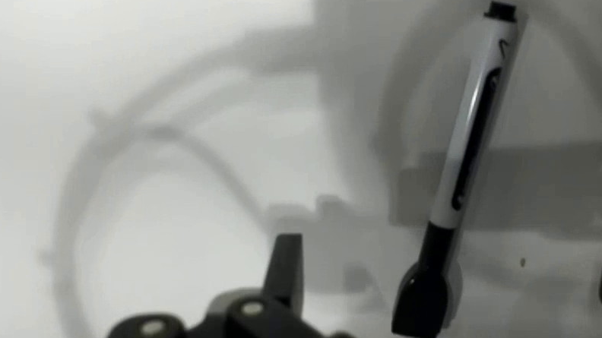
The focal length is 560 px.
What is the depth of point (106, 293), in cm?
22.3
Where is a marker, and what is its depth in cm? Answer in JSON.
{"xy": [421, 310], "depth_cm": 20.5}
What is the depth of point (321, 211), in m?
0.205
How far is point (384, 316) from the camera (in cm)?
21.8
